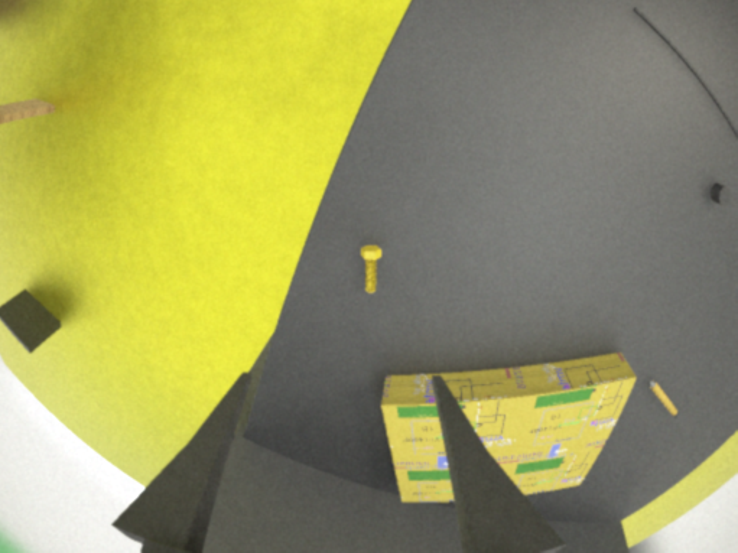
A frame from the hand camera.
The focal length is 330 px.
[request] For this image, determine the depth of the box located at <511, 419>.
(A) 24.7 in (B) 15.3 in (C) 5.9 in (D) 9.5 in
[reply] D
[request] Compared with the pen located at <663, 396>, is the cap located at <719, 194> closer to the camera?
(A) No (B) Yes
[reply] B
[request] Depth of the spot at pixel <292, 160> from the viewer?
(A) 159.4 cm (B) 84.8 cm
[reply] B
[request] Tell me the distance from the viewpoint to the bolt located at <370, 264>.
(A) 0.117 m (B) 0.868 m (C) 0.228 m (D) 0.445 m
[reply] C
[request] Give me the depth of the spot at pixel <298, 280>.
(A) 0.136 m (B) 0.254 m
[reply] B
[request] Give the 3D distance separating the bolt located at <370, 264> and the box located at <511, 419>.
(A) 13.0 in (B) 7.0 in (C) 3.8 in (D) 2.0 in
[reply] B
